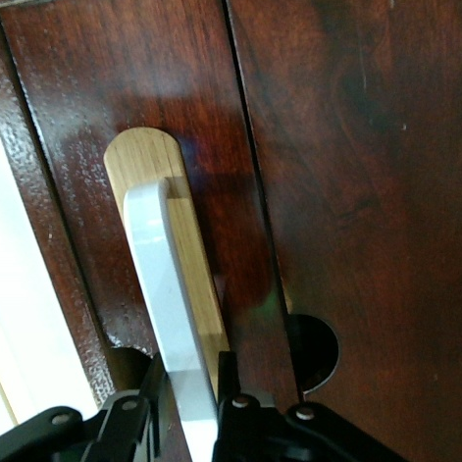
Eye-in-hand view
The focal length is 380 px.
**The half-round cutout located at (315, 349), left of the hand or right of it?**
Right.

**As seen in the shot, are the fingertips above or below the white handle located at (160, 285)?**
Below.

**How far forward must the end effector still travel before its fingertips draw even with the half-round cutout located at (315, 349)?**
0.4 in.

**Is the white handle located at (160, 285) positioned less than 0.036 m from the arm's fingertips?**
No.

